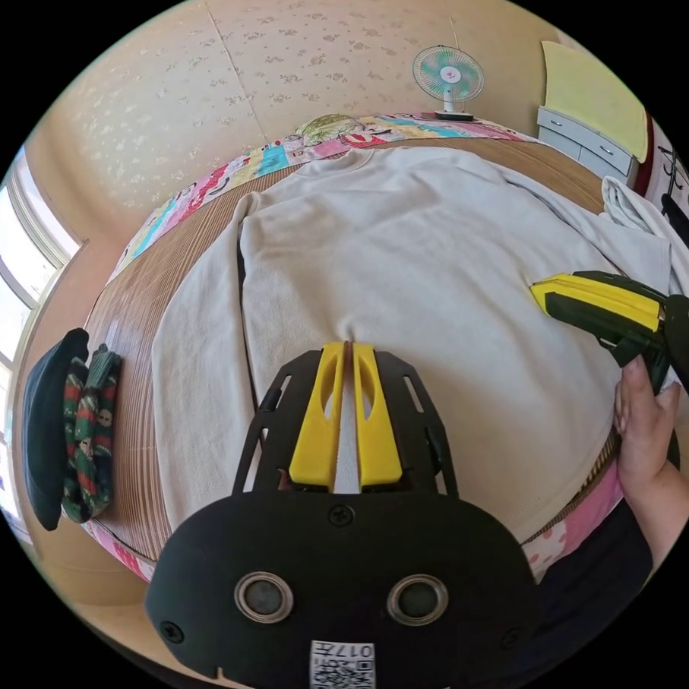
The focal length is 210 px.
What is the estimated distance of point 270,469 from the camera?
0.201 feet

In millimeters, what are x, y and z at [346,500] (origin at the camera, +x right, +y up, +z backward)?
(0, -41, -48)

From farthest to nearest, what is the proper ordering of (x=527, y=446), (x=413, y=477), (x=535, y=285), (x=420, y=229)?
1. (x=420, y=229)
2. (x=535, y=285)
3. (x=527, y=446)
4. (x=413, y=477)

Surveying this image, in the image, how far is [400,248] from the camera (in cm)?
21.2

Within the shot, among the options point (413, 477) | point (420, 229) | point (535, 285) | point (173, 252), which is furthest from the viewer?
point (173, 252)

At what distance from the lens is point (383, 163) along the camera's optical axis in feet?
1.133

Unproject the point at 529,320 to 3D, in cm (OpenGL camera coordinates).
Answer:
(16.0, 2.2, -14.4)

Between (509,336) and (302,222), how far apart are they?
0.274m

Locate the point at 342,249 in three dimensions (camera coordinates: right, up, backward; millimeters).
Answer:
(-2, 106, -227)

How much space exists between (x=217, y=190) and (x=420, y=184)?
72.5 centimetres

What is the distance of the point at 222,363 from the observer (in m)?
0.183

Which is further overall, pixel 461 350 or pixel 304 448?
pixel 461 350

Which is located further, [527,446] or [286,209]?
[286,209]

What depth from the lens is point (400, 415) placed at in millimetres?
80

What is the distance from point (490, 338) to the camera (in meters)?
0.146

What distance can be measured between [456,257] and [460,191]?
156 mm

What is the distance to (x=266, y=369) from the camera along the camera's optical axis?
0.568 feet

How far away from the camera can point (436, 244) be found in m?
0.206

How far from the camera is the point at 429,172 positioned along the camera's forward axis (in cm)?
27.4

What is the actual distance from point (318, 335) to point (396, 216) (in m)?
0.187

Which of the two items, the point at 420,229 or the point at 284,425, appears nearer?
the point at 284,425

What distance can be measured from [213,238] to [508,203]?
51.1 cm
